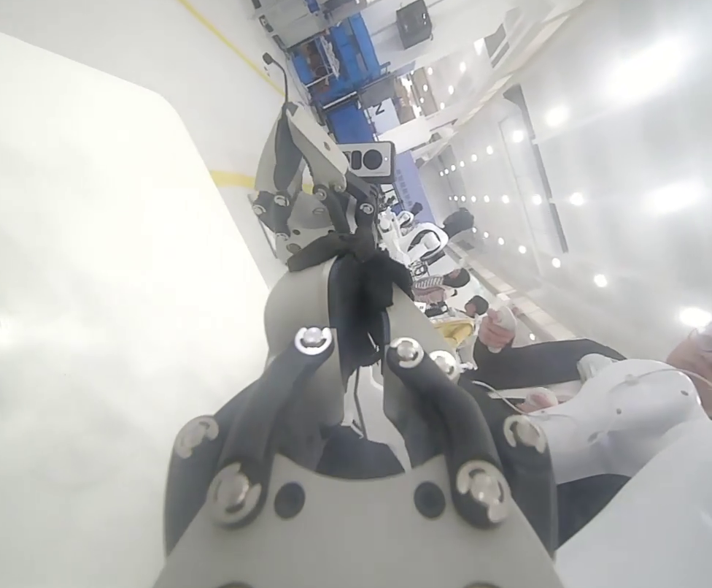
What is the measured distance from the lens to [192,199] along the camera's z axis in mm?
605

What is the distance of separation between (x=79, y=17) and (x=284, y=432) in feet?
7.01

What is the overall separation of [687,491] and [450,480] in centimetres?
32.7

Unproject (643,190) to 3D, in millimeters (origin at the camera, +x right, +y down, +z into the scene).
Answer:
(3637, -1328, 3866)

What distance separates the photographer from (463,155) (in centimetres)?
651.3

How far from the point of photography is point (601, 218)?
4.57 m

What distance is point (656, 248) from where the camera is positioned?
155.51 inches

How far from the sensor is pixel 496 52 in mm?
4968

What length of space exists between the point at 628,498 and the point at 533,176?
6.49 metres

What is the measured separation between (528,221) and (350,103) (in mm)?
3968

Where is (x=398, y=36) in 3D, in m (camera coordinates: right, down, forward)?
(0.647, -3.851, 4.512)

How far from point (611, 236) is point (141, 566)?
581.1 centimetres

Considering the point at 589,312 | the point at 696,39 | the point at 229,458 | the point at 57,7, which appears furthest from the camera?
the point at 589,312

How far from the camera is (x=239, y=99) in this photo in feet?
8.81

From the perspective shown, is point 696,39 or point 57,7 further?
point 696,39

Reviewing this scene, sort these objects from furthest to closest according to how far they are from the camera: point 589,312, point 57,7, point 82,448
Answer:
point 589,312, point 57,7, point 82,448

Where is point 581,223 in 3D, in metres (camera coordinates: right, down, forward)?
(3.577, -1.148, 4.927)

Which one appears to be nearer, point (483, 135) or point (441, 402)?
point (441, 402)

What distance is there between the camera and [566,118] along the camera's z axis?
453.9 cm

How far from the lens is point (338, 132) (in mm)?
5448

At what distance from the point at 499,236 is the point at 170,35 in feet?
20.56

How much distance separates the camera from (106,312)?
1.253 feet

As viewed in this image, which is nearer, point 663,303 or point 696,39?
point 696,39
